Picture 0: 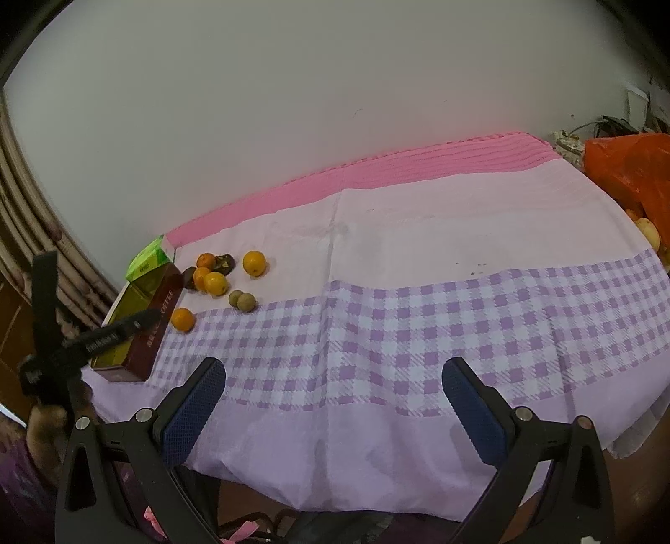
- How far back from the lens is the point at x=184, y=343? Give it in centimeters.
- 33.4 centimetres
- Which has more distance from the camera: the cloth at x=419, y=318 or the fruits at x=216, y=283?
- the fruits
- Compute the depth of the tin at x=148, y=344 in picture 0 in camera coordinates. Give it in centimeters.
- 32.9 centimetres
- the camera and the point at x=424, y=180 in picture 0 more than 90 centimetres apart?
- no
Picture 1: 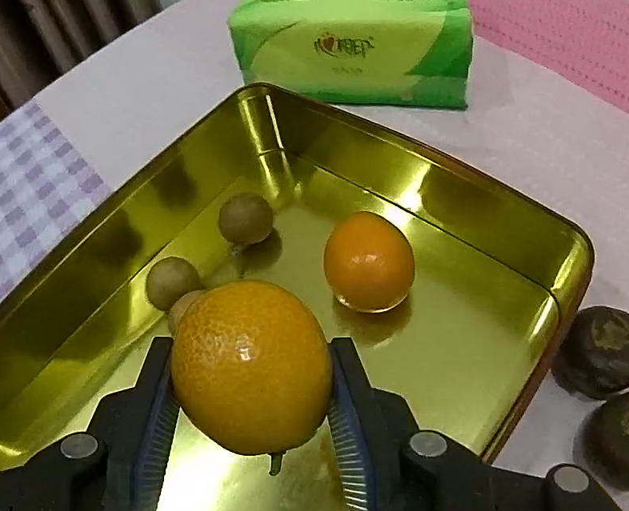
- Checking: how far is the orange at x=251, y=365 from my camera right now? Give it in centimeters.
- 9.8 centimetres
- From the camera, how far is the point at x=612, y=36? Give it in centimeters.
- 29.3 centimetres
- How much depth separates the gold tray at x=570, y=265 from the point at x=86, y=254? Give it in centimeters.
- 3.1 centimetres
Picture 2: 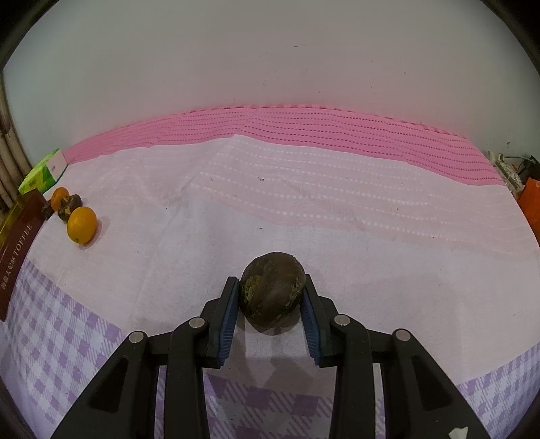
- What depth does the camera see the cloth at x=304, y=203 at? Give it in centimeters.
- 17.4 centimetres
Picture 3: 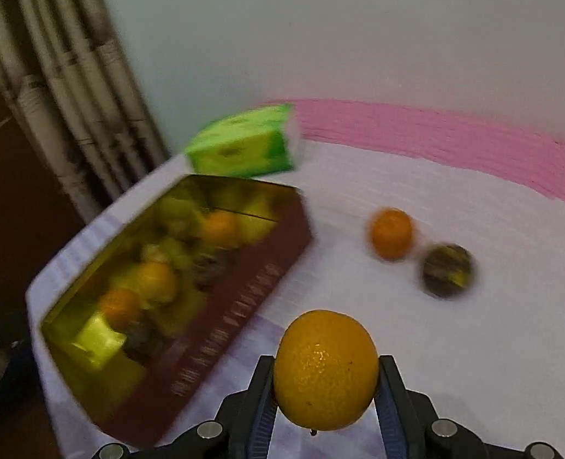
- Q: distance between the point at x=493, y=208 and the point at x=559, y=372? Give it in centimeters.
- 16.5 centimetres
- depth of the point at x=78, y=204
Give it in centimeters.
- 104.9 centimetres
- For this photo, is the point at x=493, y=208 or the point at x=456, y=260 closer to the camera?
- the point at x=456, y=260
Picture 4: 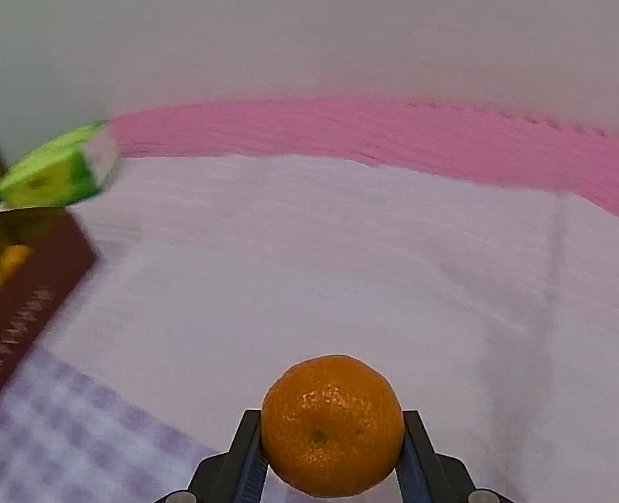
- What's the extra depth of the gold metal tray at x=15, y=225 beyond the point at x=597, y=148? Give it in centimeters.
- 4.9 centimetres
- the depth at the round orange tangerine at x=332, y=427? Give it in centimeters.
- 9.6 centimetres
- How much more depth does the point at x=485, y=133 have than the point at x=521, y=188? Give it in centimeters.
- 7.4 centimetres
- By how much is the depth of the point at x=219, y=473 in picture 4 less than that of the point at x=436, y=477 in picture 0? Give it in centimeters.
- 4.9 centimetres
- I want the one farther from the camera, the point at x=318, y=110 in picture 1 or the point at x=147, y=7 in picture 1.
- the point at x=147, y=7 in picture 1
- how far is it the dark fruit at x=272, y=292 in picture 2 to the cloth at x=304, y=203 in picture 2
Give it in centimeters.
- 9.8 centimetres
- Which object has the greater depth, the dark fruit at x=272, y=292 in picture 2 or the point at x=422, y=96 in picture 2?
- the point at x=422, y=96 in picture 2
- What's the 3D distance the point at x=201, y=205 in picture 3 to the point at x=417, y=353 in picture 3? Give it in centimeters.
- 29.7 centimetres
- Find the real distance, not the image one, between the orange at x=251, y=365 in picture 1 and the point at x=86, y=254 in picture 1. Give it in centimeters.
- 14.0 centimetres
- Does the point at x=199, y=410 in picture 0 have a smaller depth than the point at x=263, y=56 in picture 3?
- yes
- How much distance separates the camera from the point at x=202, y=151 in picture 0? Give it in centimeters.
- 54.6 centimetres
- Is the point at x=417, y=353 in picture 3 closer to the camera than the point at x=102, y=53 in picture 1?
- yes
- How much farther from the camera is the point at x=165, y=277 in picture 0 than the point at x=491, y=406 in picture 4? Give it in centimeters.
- 24.3 centimetres
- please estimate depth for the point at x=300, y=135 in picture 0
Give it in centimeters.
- 51.6 centimetres
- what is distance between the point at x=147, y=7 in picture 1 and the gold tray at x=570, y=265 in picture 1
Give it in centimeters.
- 112.0 centimetres
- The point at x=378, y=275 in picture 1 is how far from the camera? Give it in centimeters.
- 18.9 centimetres
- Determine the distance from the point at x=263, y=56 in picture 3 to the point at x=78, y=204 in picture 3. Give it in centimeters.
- 83.8 centimetres
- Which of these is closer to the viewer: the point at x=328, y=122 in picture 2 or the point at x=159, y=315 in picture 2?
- the point at x=159, y=315 in picture 2
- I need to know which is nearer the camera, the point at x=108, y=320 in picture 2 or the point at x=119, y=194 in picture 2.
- the point at x=108, y=320 in picture 2
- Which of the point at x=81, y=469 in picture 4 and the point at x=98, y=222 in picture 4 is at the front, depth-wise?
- the point at x=81, y=469 in picture 4
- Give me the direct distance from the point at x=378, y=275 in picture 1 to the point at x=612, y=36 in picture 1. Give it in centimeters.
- 28.0 centimetres
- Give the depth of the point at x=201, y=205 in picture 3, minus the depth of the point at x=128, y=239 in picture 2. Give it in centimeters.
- 23.8 centimetres
